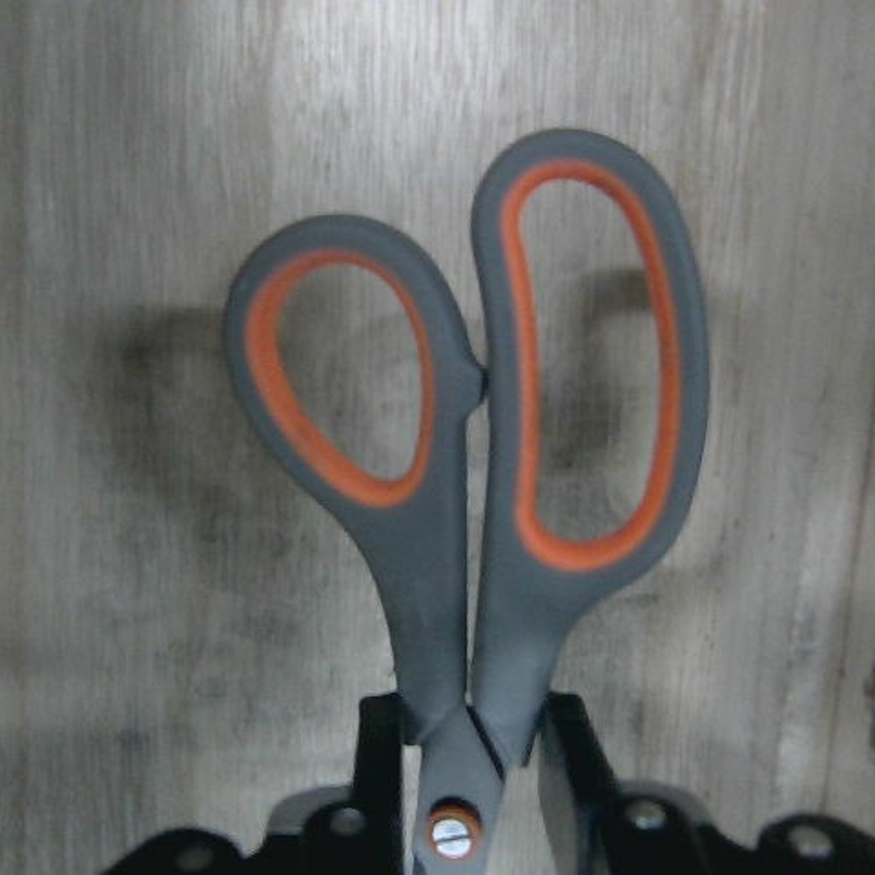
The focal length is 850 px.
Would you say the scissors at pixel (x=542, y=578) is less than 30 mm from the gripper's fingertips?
no
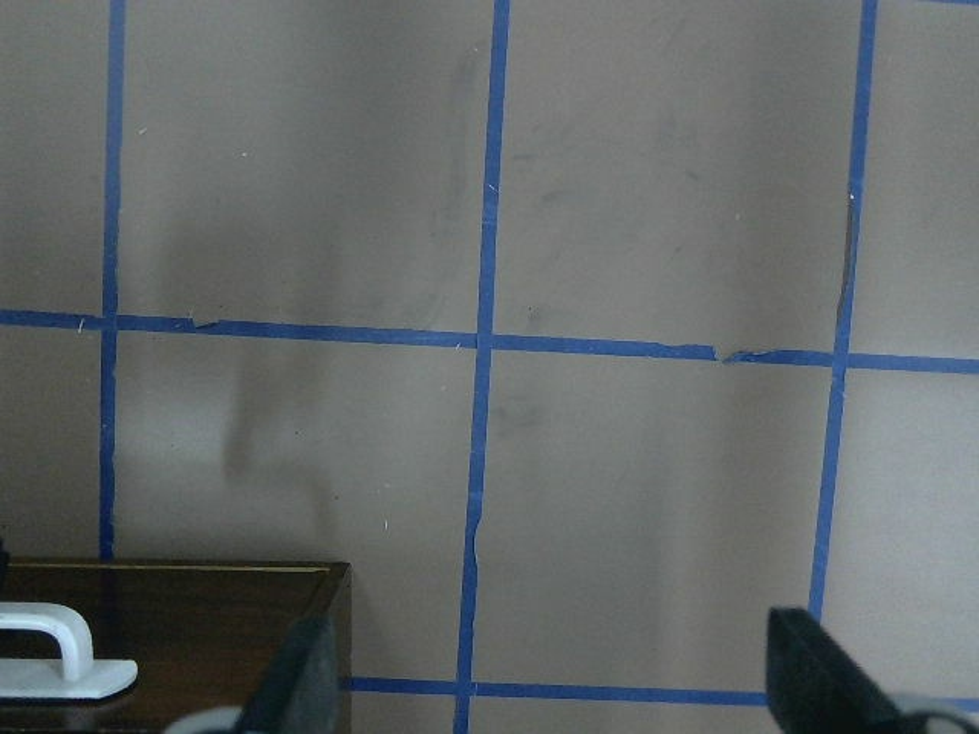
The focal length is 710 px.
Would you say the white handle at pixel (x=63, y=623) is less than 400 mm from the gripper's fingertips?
yes
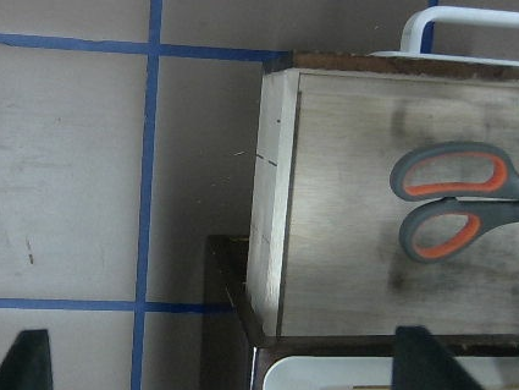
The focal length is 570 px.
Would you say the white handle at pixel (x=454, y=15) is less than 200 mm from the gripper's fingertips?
no
